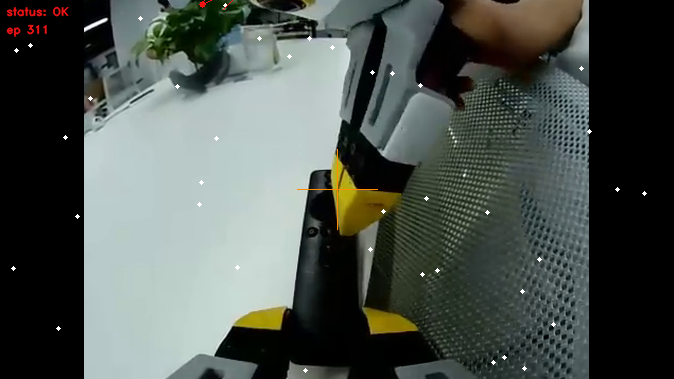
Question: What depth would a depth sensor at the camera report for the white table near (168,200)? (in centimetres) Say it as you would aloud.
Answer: nineteen centimetres

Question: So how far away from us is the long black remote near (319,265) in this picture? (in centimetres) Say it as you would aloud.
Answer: thirteen centimetres

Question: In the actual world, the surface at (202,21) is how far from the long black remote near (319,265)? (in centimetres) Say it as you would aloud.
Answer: sixty-five centimetres

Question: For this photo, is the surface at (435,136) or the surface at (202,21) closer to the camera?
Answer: the surface at (435,136)

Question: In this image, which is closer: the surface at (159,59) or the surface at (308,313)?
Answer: the surface at (308,313)

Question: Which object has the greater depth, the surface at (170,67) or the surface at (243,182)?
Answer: the surface at (170,67)

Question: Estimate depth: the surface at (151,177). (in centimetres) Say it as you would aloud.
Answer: twenty-two centimetres

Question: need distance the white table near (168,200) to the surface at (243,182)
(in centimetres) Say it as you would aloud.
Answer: nine centimetres

